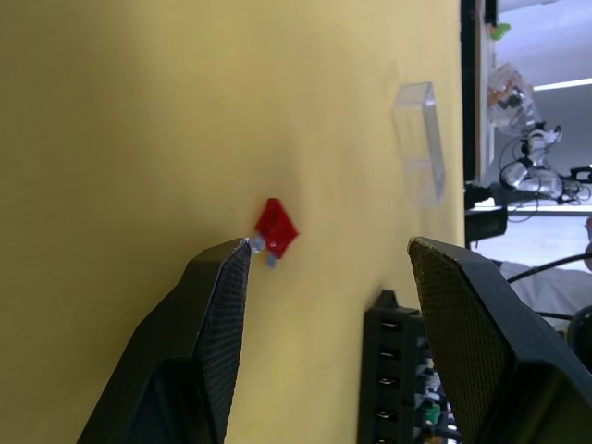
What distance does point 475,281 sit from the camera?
68 mm

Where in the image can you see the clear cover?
(418, 141)

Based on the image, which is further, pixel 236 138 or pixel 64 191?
pixel 236 138

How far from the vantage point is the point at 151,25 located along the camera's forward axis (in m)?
0.089

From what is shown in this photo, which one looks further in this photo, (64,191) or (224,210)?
(224,210)

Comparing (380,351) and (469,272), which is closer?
(469,272)

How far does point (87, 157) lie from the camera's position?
75 mm

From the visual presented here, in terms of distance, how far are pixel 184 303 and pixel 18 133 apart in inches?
1.71

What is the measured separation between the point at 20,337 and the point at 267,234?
7.1 centimetres

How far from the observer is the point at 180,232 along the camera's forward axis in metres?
0.094

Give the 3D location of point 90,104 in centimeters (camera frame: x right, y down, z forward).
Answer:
(-4.3, -2.5, 7.5)

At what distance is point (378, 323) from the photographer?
8.10 inches

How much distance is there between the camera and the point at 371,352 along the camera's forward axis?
20.4cm

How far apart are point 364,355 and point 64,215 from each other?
17.7cm

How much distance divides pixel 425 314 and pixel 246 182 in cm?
6.6

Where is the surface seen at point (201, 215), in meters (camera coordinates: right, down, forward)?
(-0.026, -0.002, 0.100)

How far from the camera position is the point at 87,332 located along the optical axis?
7.4 centimetres

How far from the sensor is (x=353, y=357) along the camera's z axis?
0.195 metres
